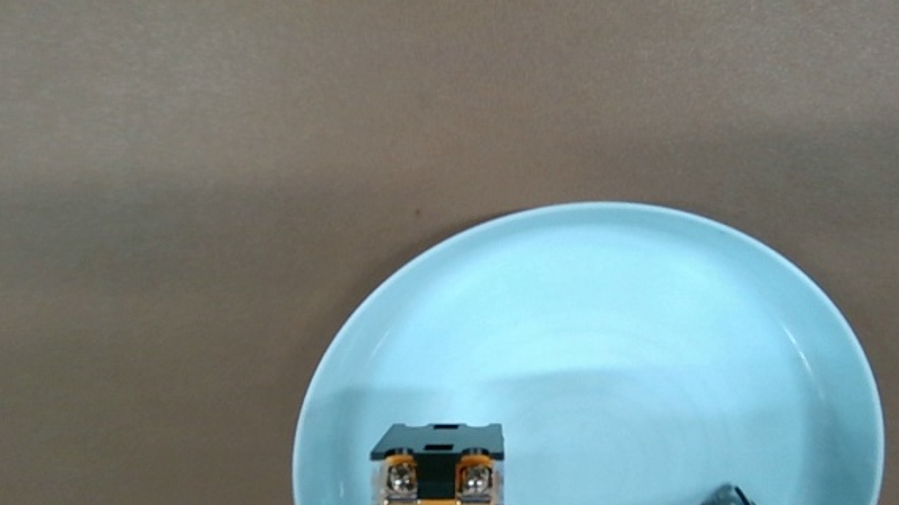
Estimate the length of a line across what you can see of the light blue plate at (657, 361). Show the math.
True size ≈ 17.1 cm
Opposite edges: (304, 401), (879, 401)
Apparent size = 879 - 304 = 575 px
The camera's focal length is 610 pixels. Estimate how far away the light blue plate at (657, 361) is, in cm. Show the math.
Depth = focal length * true size / apparent size = 610 * 17.1 / 575 = 18.1 cm
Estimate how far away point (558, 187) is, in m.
0.178
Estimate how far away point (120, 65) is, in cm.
16.7
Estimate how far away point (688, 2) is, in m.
0.160
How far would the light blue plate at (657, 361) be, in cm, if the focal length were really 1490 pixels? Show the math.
Depth = focal length * true size / apparent size = 1490 * 17.1 / 575 = 44.3 cm
